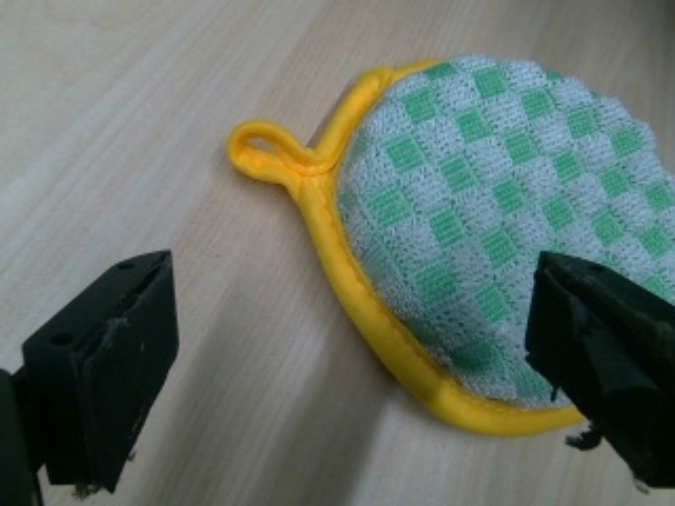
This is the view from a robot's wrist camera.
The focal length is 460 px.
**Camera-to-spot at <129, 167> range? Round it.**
Maybe 13 centimetres.

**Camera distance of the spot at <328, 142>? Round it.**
The depth is 14 centimetres.

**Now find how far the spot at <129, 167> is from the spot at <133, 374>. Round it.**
Best guess: 8 centimetres.

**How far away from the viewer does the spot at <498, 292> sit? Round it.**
12 centimetres from the camera.

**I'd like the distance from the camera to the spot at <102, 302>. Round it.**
That's 7 centimetres.

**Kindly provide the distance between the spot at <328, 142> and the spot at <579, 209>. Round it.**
It's about 7 centimetres.

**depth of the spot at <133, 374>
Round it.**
7 centimetres or so.

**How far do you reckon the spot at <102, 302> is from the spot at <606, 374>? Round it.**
Looks like 8 centimetres.

